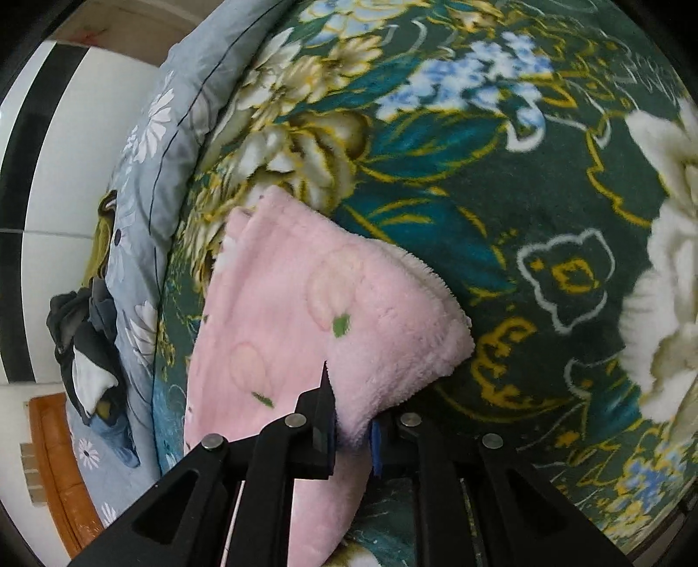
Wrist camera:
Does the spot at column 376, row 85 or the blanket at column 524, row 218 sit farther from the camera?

The spot at column 376, row 85.

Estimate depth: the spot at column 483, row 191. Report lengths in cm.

12.4 centimetres.

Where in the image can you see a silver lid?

Not in this picture.

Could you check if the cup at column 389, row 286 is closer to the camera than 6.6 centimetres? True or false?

Not visible.

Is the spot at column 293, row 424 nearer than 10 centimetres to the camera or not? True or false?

True.

